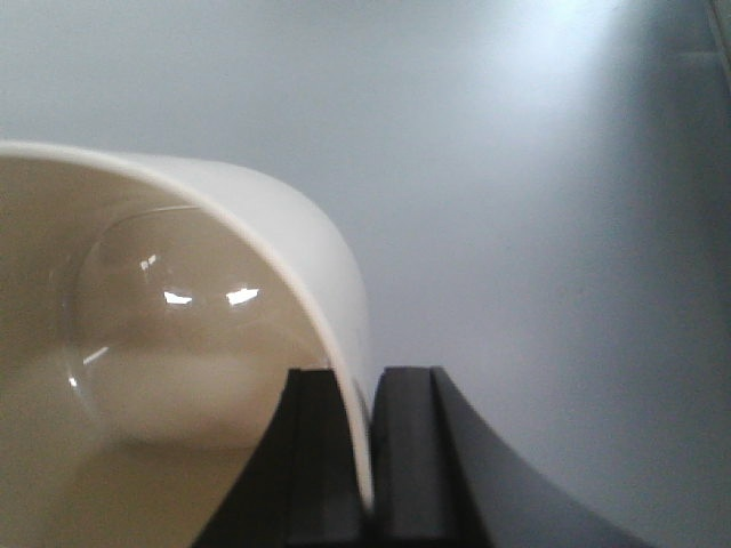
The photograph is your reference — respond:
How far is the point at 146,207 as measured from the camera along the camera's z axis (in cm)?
16.8

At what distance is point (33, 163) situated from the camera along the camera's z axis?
137mm

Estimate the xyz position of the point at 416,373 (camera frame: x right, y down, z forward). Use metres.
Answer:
(0.010, 0.022, 0.105)

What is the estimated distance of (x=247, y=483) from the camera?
0.259 feet

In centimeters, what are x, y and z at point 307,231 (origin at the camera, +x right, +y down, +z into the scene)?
(-1.5, -0.6, 14.7)

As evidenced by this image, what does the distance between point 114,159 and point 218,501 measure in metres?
0.102

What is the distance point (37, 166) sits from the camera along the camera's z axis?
0.137 metres

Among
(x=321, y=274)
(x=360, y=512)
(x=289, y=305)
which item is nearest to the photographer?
(x=360, y=512)

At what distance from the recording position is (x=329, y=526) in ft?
0.237

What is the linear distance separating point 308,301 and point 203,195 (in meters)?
0.026

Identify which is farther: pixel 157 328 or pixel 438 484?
pixel 157 328

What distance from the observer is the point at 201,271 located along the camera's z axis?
17.7cm

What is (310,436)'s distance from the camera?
89 mm

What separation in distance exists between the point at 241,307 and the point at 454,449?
0.351 feet

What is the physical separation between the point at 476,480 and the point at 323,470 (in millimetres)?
22

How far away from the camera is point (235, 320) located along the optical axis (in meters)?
0.176

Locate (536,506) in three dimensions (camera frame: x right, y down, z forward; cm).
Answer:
(2.1, 3.1, 6.9)

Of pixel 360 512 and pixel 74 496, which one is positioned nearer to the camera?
pixel 360 512

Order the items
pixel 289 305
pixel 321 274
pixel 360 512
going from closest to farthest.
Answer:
pixel 360 512 → pixel 321 274 → pixel 289 305

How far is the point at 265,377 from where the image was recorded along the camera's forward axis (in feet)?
0.573

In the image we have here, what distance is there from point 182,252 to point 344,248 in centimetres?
90.0

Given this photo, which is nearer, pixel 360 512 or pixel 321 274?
pixel 360 512
